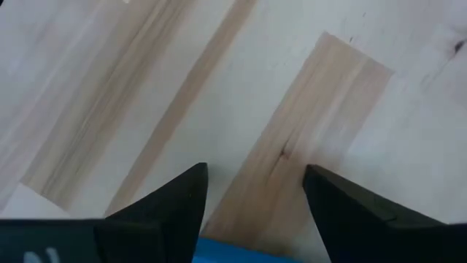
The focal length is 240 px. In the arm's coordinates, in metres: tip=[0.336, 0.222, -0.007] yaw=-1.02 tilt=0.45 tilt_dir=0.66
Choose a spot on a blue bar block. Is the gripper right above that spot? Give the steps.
Blue bar block: at (214, 252)
Where the gripper would land: (259, 173)
Error right in the picture ≈ -0.020 m
Error up in the picture ≈ -0.035 m
Picture right, in the arm's axes = (cos(yaw), sin(yaw)) = (cos(-1.02), sin(-1.02)) = (0.523, -0.852)
Picture up, in the arm's axes = (-sin(yaw), cos(yaw)) = (0.852, 0.523)
Move = error right × picture right + error up × picture up = -0.020 × (0.523, -0.852) + (-0.035) × (0.852, 0.523) = (-0.040, -0.001) m
New position = tip + move = (0.336, 0.222) + (-0.040, -0.001) = (0.296, 0.221) m
Distance to move = √((-0.040)² + (-0.001)²) = 0.040 m
Lined up (within 0.02 m)? 0.040 ≥ 0.02, so no
